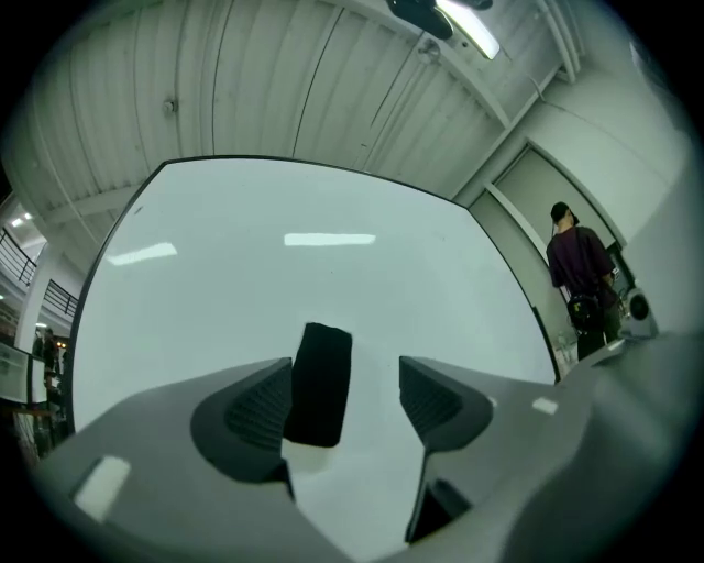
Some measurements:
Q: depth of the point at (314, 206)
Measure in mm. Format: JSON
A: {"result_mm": 277}
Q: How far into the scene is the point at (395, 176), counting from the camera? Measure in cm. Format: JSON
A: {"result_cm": 154.3}
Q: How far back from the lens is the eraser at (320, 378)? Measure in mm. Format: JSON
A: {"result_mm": 146}
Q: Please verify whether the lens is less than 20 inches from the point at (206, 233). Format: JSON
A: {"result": true}
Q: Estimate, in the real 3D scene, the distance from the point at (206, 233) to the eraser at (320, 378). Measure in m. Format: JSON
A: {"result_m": 0.232}
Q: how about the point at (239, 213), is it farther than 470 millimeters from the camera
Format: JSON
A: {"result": false}
